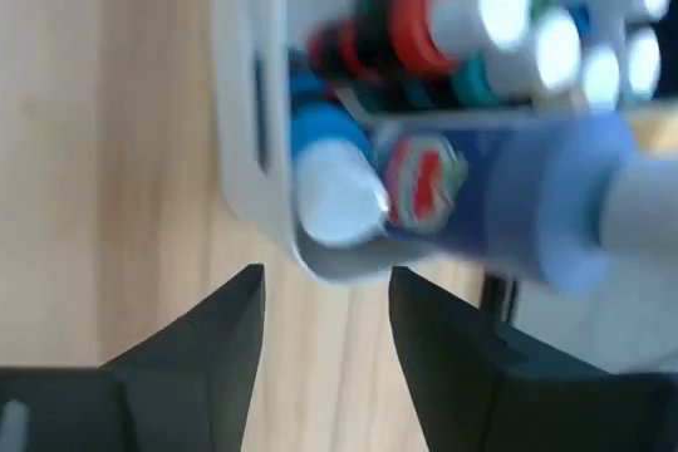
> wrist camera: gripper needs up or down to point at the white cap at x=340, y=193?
up
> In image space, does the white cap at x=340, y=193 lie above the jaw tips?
yes
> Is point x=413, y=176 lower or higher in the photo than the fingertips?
higher
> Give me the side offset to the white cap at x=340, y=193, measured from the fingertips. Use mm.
3 mm to the right
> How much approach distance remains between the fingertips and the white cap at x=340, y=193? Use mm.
20 mm
